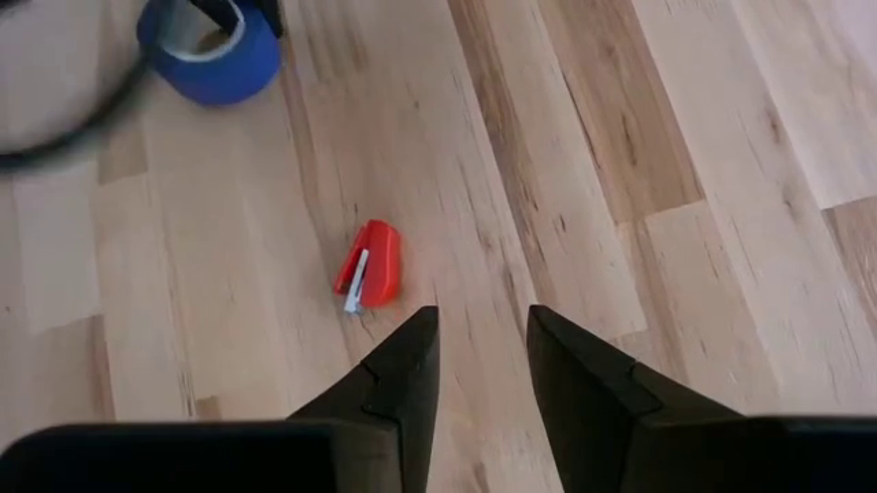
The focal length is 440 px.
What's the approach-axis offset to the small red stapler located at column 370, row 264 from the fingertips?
Approx. 9.2 cm.
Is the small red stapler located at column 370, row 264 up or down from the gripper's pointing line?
Down.
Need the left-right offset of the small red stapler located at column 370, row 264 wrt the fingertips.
4.5 cm to the left.
